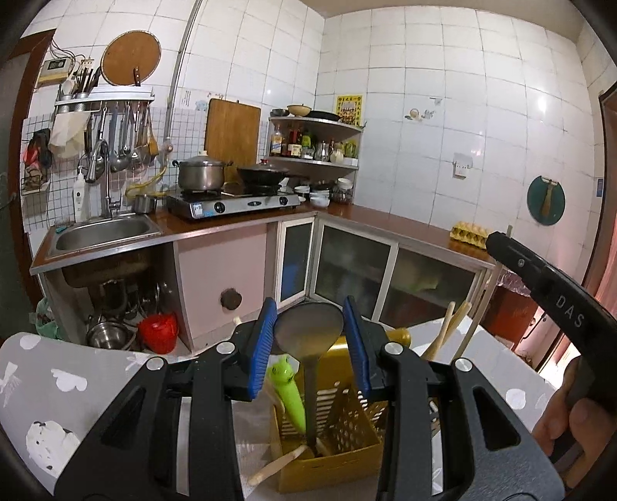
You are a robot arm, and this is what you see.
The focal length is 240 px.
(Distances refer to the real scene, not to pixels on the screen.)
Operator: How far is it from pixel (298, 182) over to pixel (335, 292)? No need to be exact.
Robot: 101 cm.
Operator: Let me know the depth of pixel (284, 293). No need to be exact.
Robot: 150 cm.
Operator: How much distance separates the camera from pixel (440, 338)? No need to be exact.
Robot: 19 cm.
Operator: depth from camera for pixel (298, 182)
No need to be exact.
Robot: 201 cm.
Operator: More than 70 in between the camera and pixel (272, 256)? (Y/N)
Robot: N.
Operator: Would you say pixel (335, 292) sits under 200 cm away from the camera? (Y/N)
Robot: Y.
